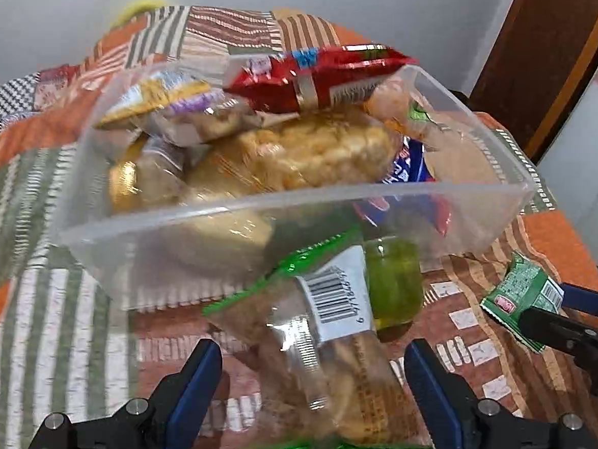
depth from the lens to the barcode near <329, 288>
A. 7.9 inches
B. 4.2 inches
B
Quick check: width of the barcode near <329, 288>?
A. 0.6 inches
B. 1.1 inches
A
